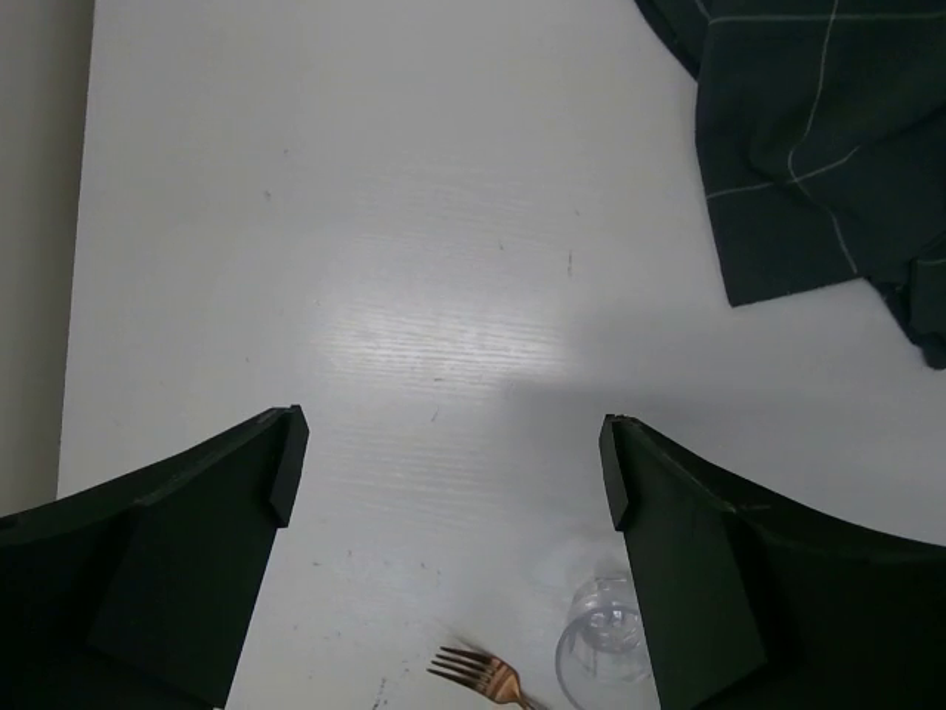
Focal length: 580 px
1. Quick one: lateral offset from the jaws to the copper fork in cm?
1.3 centimetres right.
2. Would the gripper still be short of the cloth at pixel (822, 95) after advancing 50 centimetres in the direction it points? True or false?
False.
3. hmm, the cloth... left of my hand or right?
Right.
